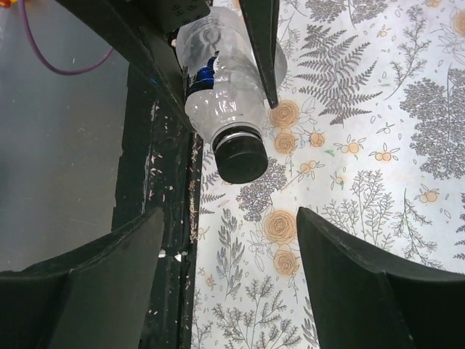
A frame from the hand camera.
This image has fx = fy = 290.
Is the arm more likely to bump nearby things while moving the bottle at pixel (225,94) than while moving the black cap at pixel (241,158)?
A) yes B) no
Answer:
A
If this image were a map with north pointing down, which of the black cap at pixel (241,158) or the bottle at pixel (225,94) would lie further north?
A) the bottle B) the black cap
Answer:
B
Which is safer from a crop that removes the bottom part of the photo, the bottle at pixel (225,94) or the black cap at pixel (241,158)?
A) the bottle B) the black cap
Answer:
A
